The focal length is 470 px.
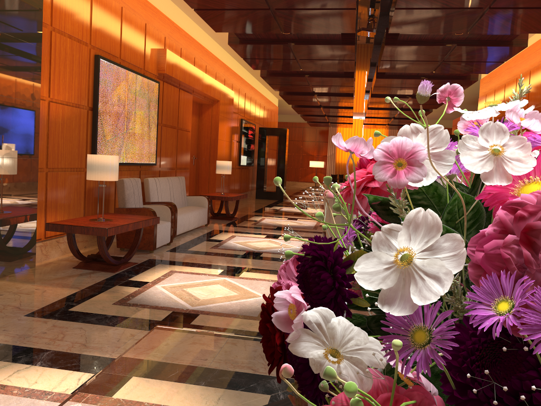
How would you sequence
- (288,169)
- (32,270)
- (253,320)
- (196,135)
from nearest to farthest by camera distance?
(253,320) < (32,270) < (196,135) < (288,169)

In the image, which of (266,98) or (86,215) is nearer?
(86,215)

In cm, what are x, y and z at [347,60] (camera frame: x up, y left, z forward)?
(234, -145, 884)

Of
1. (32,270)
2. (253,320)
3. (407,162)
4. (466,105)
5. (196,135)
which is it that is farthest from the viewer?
(466,105)

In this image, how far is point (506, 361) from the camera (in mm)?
348

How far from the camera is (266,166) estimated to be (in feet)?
54.4

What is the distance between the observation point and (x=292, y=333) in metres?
0.40

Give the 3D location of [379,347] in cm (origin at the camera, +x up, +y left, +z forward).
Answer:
(-13, -9, 38)

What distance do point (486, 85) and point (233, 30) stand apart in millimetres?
8633

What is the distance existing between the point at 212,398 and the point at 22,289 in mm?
3937

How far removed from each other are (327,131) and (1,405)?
25779 mm

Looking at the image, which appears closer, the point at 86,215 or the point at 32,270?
the point at 32,270

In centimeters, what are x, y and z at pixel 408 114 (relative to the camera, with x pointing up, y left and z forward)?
(252, -497, 1690)

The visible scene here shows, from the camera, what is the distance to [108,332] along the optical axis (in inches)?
132

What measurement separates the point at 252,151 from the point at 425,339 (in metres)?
15.8

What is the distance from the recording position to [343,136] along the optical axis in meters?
27.1

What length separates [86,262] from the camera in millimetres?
5311

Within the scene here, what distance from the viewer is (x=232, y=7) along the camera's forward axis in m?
6.13

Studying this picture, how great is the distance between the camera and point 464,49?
762cm

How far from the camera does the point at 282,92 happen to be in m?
13.7

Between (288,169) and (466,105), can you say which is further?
(288,169)

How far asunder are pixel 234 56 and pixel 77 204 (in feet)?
26.8

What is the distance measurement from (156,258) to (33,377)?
3287 millimetres
